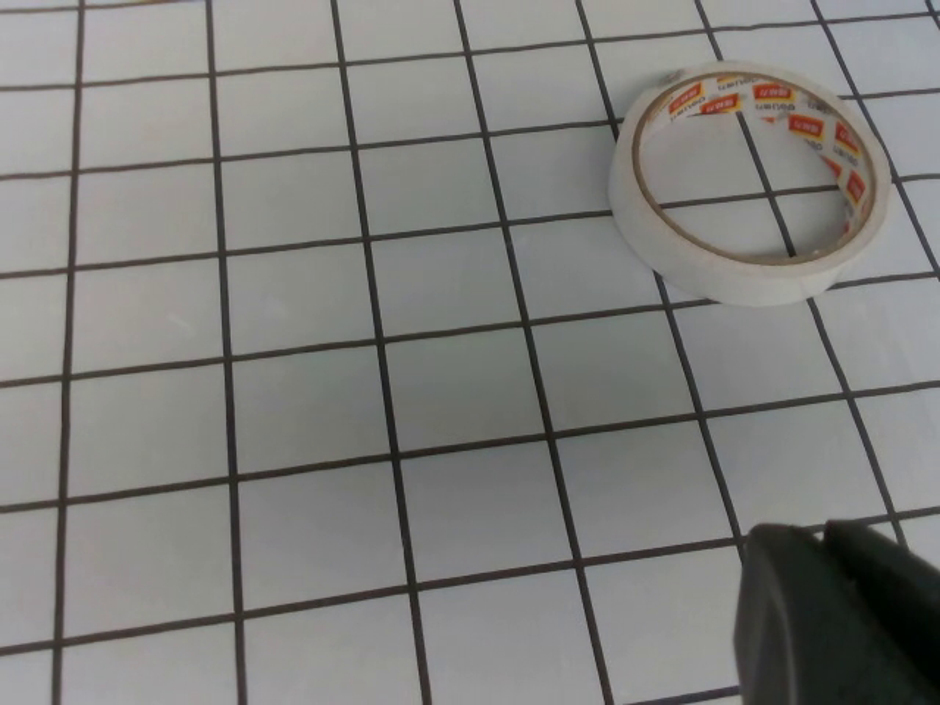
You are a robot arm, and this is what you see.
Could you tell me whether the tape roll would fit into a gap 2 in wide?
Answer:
No.
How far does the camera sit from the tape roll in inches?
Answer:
14.1 in.
